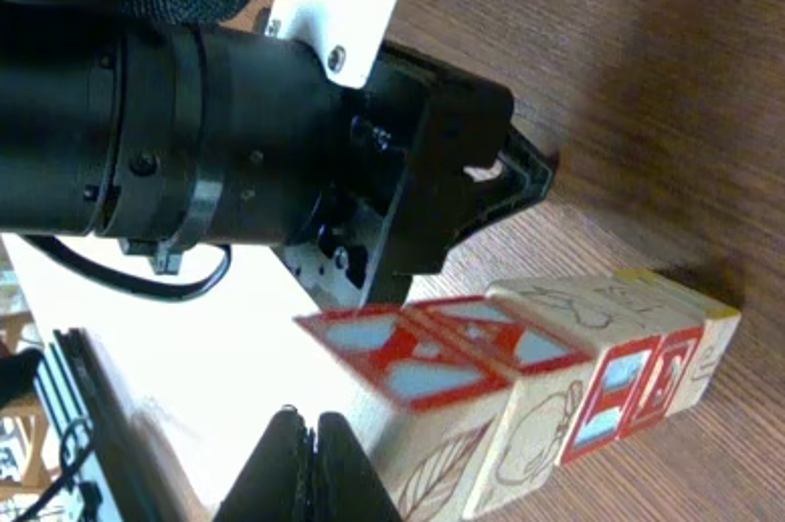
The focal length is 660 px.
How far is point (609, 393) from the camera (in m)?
0.145
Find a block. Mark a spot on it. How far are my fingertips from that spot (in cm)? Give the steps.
Where the fingertips would meet: at (304, 443), depth ≈ 9.5 cm
Block: at (547, 365), depth ≈ 12.5 cm
Ahead = object depth - fingertip depth = 12.5 - 9.5 = 3.0 cm
Right of the fingertips ≈ 4.6 cm
Down from the fingertips ≈ -0.4 cm
Distance = sqrt(ahead^2 + right^2 + down^2) = sqrt(3.0^2 + 4.6^2 + (-0.4)^2) = 5.5 cm
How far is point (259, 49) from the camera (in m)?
0.161
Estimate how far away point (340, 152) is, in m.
0.167
